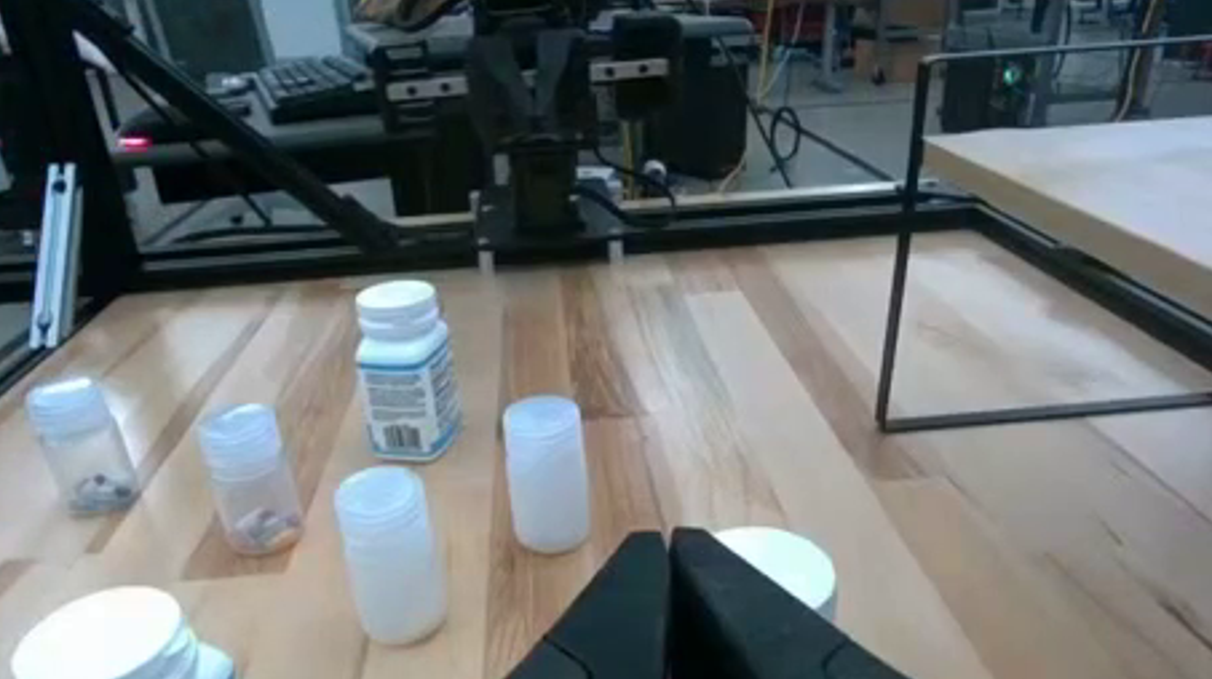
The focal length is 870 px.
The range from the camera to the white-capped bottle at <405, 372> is 422 mm.
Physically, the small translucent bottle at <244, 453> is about 66 mm in length.
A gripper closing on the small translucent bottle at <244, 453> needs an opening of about 32 mm.
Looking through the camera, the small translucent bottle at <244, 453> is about 358 mm away.
